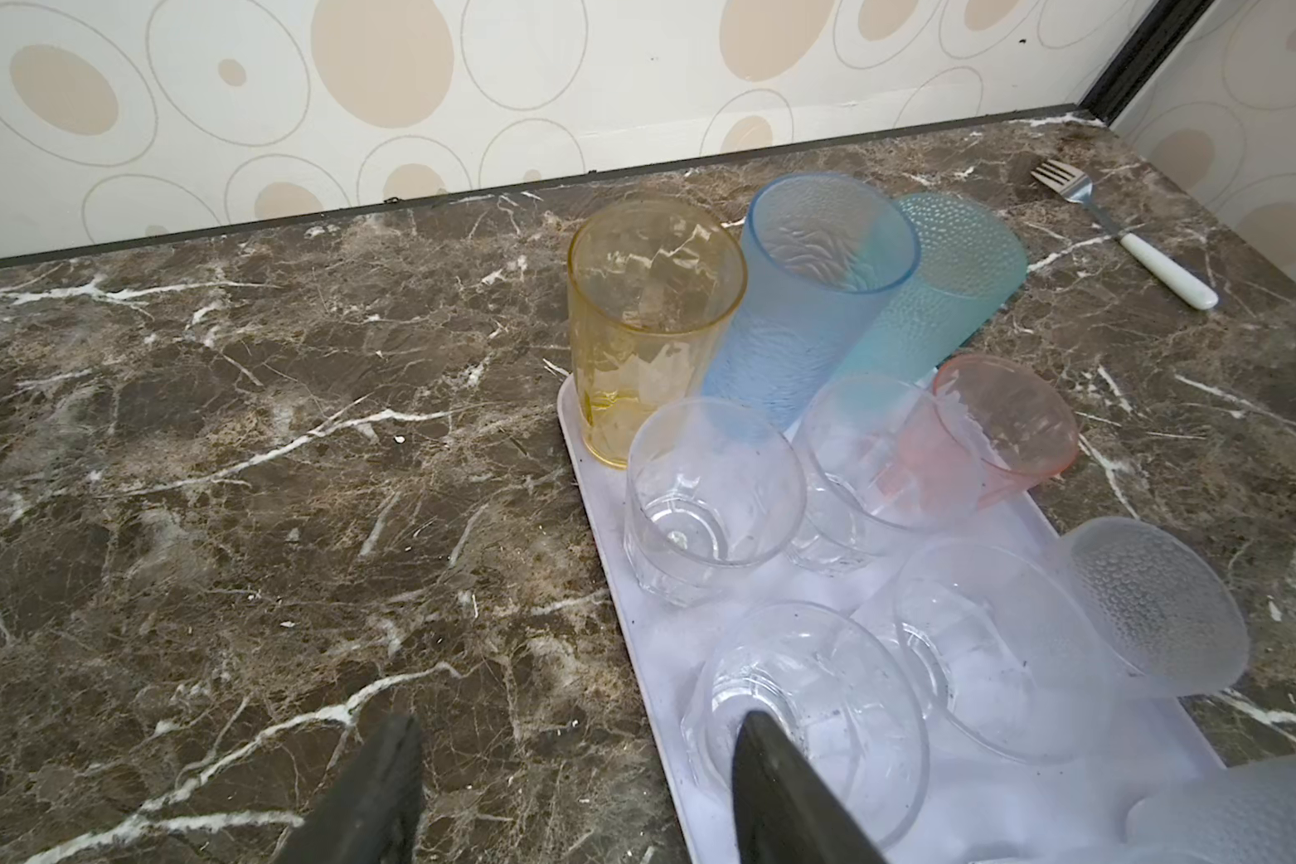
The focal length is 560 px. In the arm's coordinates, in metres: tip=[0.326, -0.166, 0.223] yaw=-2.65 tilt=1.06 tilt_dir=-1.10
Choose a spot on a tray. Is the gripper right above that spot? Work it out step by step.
Tray: at (1002, 808)
Where the gripper would land: (553, 805)
Error right in the image ≈ 0.221 m
Error up in the image ≈ -0.004 m
Image right, in the arm's axes = (cos(yaw), sin(yaw)) = (cos(-2.65), sin(-2.65)) = (-0.882, -0.472)
Image up, in the arm's axes = (-sin(yaw), cos(yaw)) = (0.472, -0.882)
Move = error right * image right + error up * image up = 0.221 * (-0.882, -0.472) + (-0.004) * (0.472, -0.882) = (-0.197, -0.101) m
Target = tip + move = (0.326, -0.166) + (-0.197, -0.101) = (0.129, -0.267) m
Length of the move = sqrt((-0.197)^2 + (-0.101)^2) = 0.221 m
Lined up (within 0.02 m)? 0.221 >= 0.02, so no
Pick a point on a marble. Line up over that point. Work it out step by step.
Marble: at (189, 515)
Where the gripper would land: (553, 805)
Error right in the image ≈ -0.225 m
Error up in the image ≈ 0.142 m
Image right, in the arm's axes = (cos(yaw), sin(yaw)) = (cos(-2.65), sin(-2.65)) = (-0.882, -0.472)
Image up, in the arm's axes = (-sin(yaw), cos(yaw)) = (0.472, -0.882)
Move = error right * image right + error up * image up = -0.225 * (-0.882, -0.472) + 0.142 * (0.472, -0.882) = (0.265, -0.019) m
Target = tip + move = (0.326, -0.166) + (0.265, -0.019) = (0.591, -0.185) m
Length of the move = sqrt(0.265^2 + (-0.019)^2) = 0.266 m
Lined up before the move (within 0.02 m)? 0.266 >= 0.02, so no
